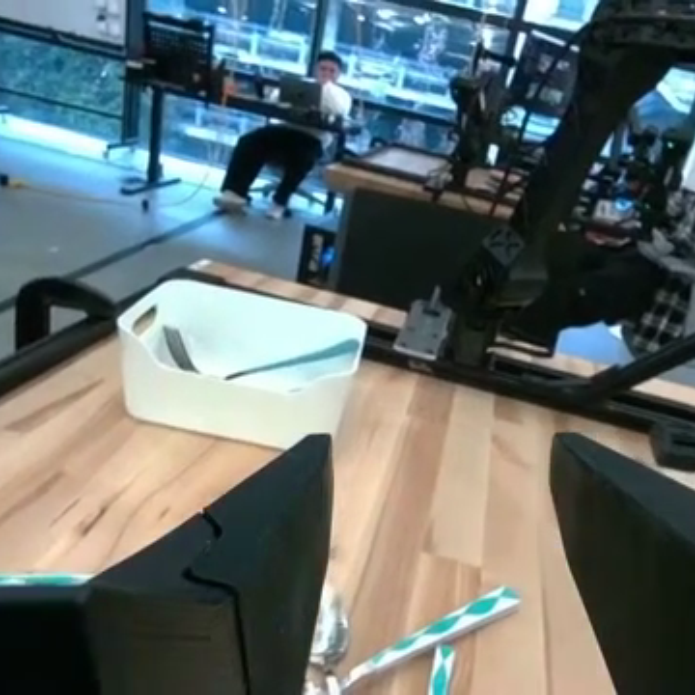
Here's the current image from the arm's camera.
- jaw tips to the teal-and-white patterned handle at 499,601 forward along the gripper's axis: 22.9 centimeters.
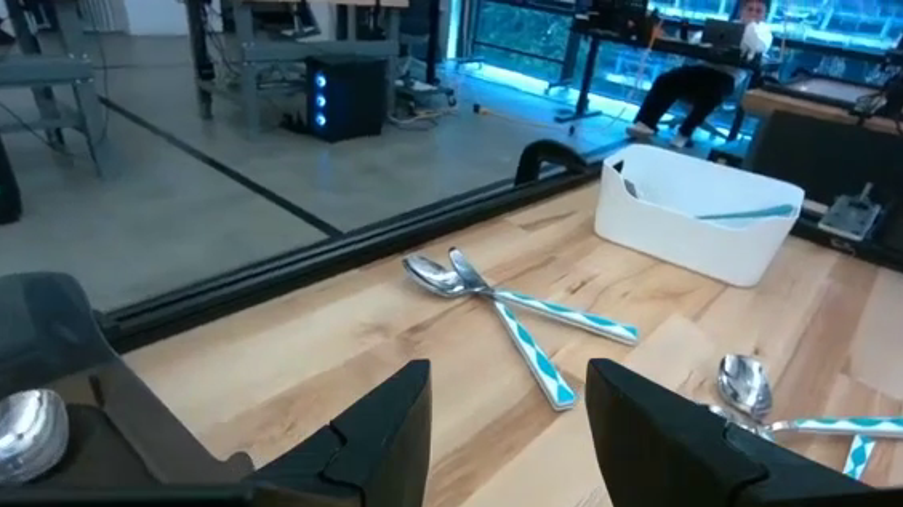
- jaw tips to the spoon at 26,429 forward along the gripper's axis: 11.7 centimeters.
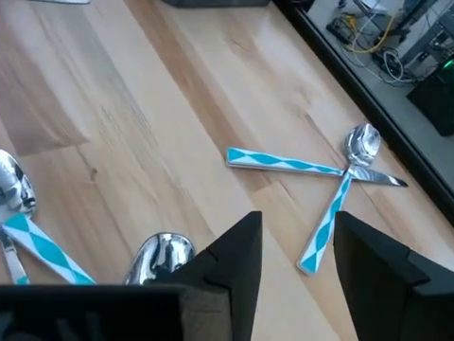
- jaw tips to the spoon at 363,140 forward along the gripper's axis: 23.7 centimeters.
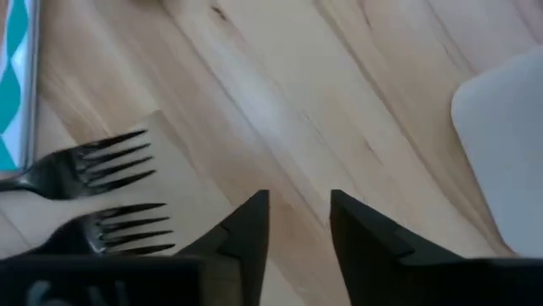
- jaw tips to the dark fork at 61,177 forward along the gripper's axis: 2.5 centimeters.
